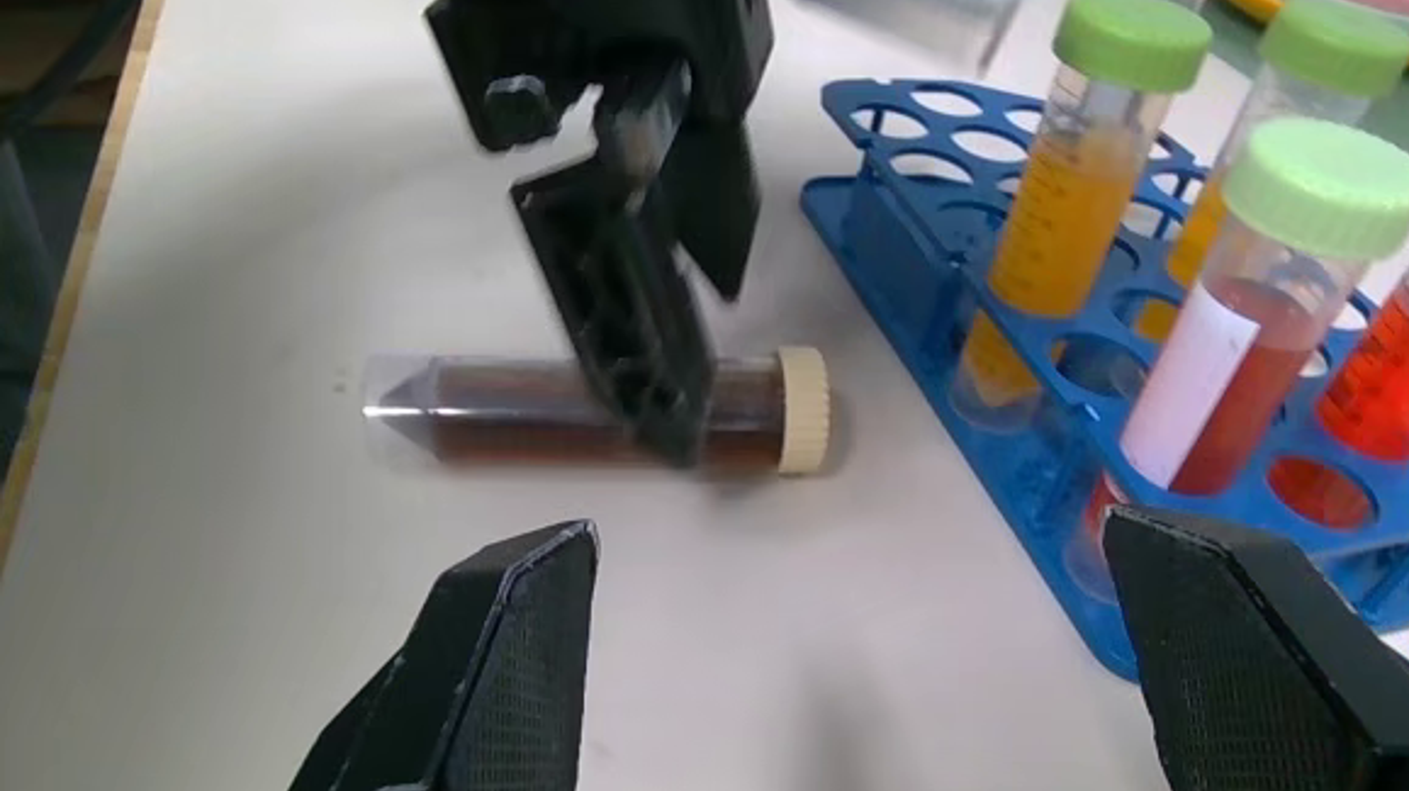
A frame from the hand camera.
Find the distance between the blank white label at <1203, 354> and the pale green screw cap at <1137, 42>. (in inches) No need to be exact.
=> ~3 inches
